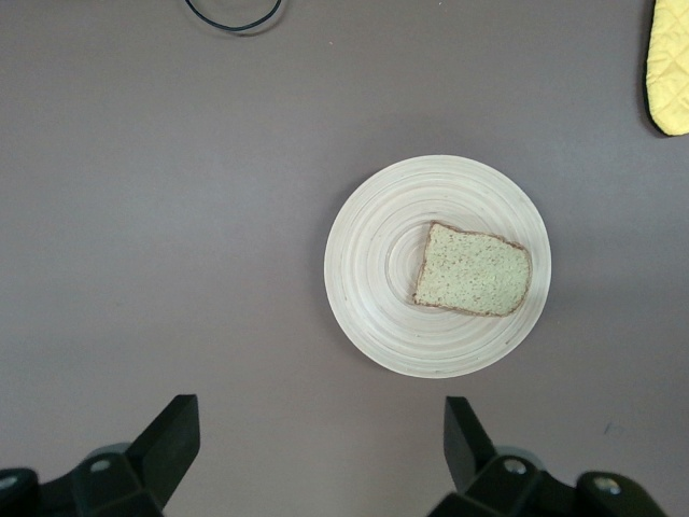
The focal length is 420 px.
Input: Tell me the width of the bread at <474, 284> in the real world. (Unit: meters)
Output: 0.140 m
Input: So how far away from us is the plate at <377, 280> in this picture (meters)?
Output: 0.587 m
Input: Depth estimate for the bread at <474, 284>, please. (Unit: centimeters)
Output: 56.2 cm
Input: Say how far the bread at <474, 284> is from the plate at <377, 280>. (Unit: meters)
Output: 0.131 m
